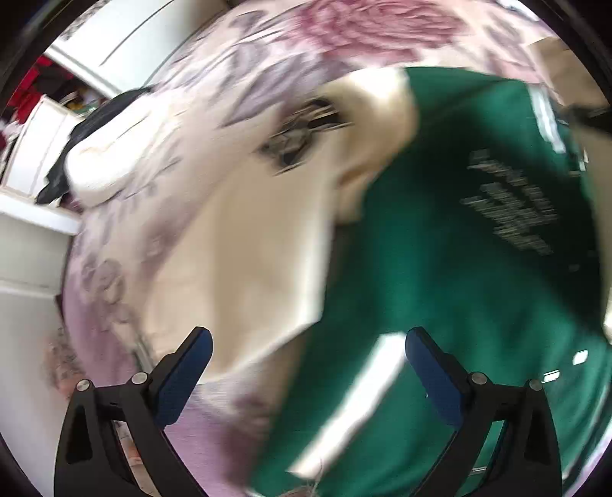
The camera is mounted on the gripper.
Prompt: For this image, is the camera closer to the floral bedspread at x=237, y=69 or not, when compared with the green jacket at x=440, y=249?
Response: no

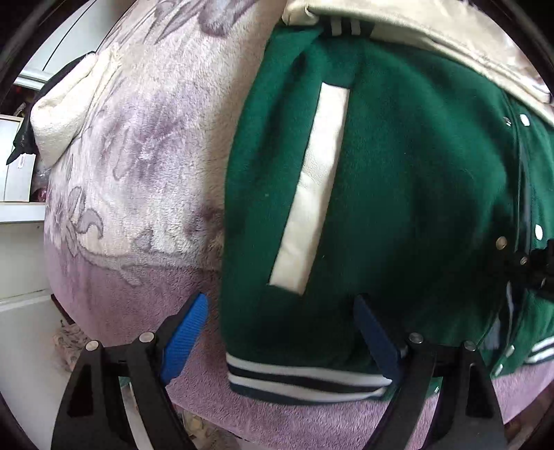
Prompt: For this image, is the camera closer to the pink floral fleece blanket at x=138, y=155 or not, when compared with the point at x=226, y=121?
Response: no

